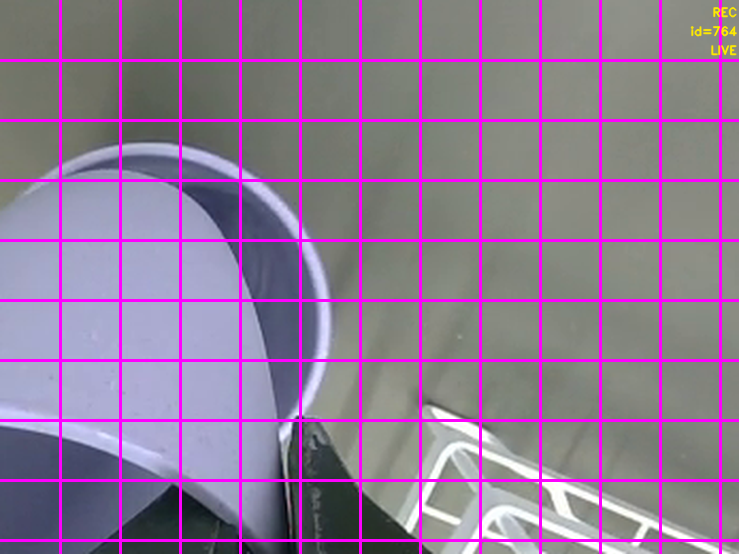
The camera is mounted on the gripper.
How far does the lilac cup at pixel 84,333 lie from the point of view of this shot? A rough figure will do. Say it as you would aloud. One hundred two millimetres.
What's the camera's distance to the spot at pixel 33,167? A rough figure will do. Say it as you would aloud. Three hundred nine millimetres.
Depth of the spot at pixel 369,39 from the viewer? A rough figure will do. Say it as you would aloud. Three hundred twenty-two millimetres.
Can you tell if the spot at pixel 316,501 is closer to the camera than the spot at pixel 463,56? Yes.
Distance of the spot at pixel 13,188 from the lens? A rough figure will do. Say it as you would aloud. Three hundred nine millimetres.
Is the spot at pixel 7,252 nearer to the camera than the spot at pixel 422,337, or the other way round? The spot at pixel 7,252.
